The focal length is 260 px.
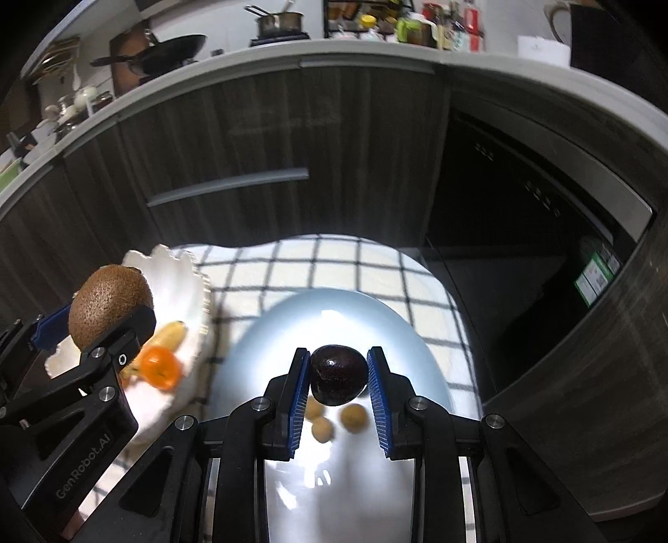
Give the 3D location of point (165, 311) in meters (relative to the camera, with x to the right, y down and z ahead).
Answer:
(-0.246, 0.034, 0.306)

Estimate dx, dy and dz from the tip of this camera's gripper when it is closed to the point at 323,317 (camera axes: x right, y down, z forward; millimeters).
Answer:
(-18, -2, 167)

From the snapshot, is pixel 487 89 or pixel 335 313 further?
pixel 487 89

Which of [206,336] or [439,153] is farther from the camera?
[439,153]

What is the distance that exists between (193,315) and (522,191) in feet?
1.876

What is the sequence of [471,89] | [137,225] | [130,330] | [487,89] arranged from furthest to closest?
[137,225] > [471,89] > [487,89] > [130,330]

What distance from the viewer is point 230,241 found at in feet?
2.909

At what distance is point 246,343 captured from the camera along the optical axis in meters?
0.261

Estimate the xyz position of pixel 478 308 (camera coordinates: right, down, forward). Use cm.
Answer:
(35.8, 5.4, 58.6)

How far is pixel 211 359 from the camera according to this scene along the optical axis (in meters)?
0.269

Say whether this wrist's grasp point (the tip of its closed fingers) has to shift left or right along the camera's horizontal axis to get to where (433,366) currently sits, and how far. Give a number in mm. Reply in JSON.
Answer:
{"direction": "right", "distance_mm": 93}

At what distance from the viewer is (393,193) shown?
0.801 meters

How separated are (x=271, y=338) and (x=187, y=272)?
0.145 metres

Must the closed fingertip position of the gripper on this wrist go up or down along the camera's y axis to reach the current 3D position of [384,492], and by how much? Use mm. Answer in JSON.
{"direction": "down", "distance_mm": 146}

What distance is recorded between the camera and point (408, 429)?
0.216 ft

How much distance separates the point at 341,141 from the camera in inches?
25.87

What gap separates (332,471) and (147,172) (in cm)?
94.0

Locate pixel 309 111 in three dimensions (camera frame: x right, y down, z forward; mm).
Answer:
(-77, -478, 579)

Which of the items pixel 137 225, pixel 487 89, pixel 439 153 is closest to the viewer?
pixel 487 89

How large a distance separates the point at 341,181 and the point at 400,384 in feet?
2.500

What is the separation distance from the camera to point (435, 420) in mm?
64

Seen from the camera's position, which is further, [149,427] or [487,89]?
[487,89]

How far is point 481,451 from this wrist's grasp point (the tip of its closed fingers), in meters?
0.086

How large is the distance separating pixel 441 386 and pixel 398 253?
0.217 meters

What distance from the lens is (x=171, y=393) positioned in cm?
22.7

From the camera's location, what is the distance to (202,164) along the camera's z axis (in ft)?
2.137

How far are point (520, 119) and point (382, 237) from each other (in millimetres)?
670
